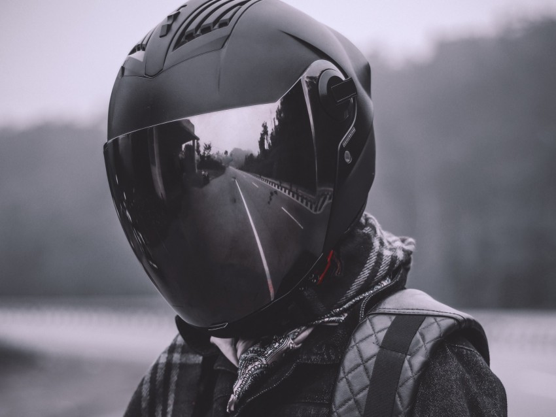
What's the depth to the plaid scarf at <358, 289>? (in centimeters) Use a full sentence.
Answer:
The plaid scarf at <358, 289> sits 75.5 centimeters from the camera.
